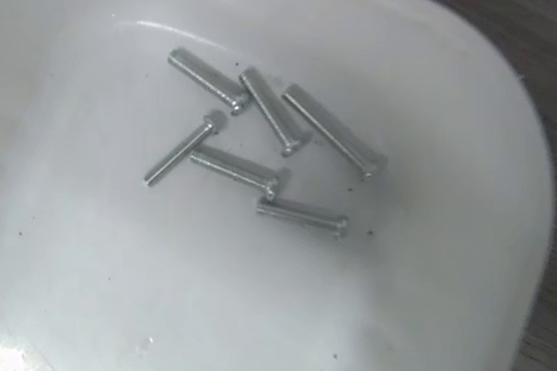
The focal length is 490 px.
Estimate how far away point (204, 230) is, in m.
0.18
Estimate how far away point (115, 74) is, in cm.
18.9
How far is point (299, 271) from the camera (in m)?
0.18
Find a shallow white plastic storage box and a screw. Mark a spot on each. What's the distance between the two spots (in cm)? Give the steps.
Shallow white plastic storage box: at (14, 279), depth ≈ 18.2 cm
Screw: at (294, 137), depth ≈ 18.8 cm
Offset in the image plane ≈ 11.6 cm
Depth offset = 18.8 - 18.2 = 0.6 cm
Straight-line distance = √(offset in the image plane² + depth offset²) = √(11.6² + 0.6²) = 11.6 cm
